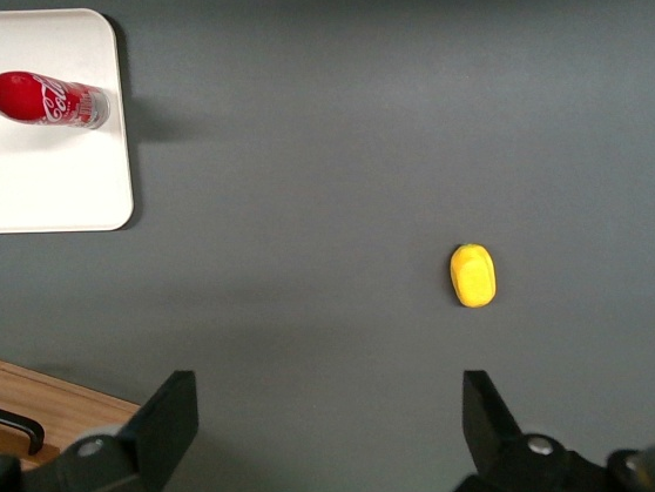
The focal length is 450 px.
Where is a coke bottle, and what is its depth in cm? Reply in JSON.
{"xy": [44, 100], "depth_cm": 44.7}
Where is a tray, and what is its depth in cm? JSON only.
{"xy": [42, 188], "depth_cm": 57.2}
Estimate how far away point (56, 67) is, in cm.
54.9
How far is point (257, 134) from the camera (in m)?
0.557
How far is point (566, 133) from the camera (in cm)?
55.2
